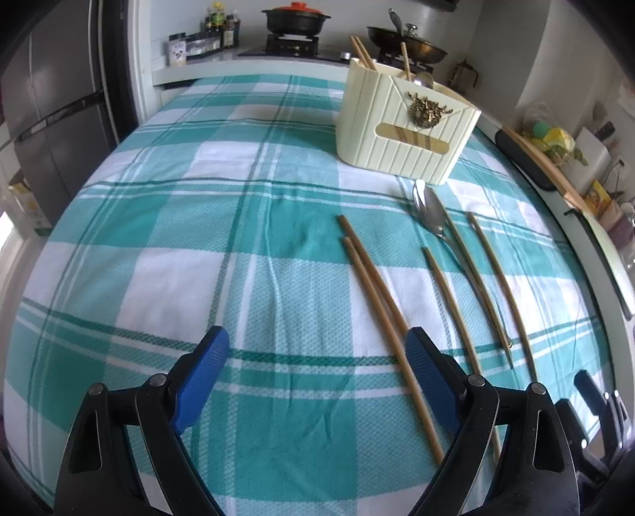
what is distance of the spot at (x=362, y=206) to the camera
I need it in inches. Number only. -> 9.7
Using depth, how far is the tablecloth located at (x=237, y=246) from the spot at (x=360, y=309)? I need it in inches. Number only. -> 4.3
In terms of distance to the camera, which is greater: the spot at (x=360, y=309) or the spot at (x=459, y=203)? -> spot at (x=459, y=203)
